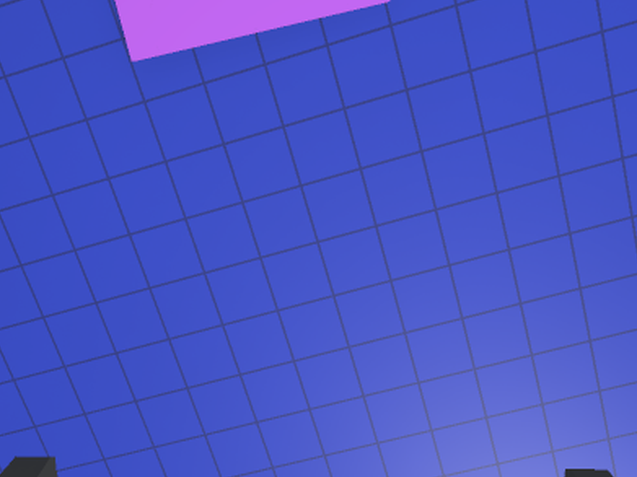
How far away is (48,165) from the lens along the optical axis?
16.9 centimetres

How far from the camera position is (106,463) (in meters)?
0.199

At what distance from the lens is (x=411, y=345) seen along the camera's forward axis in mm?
188

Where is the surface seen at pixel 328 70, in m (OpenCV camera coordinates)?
(0.003, -0.047, 0.163)

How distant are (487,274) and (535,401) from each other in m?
0.046

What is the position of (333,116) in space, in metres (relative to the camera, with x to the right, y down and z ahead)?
(0.004, -0.035, 0.167)

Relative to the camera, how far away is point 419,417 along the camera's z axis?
0.643 feet

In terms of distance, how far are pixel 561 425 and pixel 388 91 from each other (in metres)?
0.120

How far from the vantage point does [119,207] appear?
0.568 ft

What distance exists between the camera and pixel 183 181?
171 mm

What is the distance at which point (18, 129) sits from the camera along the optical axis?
0.166m

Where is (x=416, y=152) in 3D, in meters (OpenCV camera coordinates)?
(0.028, -0.025, 0.171)

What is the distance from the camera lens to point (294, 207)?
175 millimetres

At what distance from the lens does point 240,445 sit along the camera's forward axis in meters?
0.198

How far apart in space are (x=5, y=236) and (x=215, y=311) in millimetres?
68
